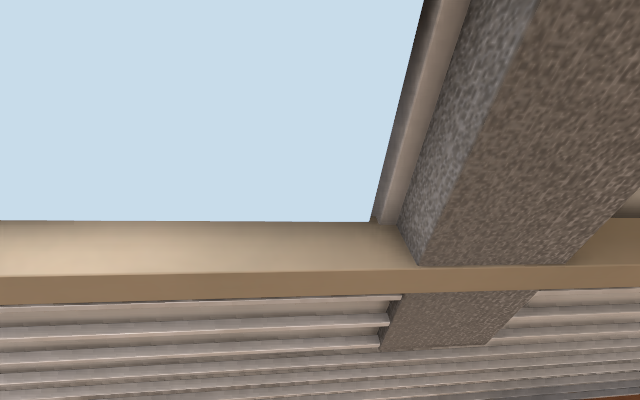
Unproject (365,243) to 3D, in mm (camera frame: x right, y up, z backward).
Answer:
(47, -45, -247)

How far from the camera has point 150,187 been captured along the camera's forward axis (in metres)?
0.229

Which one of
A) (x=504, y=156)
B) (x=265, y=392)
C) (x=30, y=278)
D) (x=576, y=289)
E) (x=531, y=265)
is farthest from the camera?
(x=265, y=392)

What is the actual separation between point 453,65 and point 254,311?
30.7cm

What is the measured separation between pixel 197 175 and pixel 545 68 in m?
0.264

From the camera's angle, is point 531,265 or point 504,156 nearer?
point 504,156

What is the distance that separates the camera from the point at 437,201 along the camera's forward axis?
197 millimetres

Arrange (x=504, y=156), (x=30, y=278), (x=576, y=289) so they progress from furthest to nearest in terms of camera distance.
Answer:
(x=576, y=289) → (x=30, y=278) → (x=504, y=156)

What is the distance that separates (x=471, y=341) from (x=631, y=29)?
1.170 ft

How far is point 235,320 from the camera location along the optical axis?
0.908 feet

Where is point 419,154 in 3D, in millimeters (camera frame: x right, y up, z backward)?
(94, 43, -226)

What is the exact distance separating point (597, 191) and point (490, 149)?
0.374 feet

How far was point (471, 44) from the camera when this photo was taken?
16.1cm

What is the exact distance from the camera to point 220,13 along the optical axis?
0.523ft

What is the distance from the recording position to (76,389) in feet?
1.126

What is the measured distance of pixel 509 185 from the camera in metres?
0.180

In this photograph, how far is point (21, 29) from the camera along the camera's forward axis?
0.512 ft

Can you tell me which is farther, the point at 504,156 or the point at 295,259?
the point at 295,259

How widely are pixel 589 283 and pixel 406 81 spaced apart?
0.301m

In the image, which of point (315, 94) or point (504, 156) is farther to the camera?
point (315, 94)

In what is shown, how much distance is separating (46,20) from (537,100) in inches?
12.36

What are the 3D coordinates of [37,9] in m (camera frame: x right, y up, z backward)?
(-0.179, 0.121, -0.151)

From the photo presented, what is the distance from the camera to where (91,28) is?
159mm
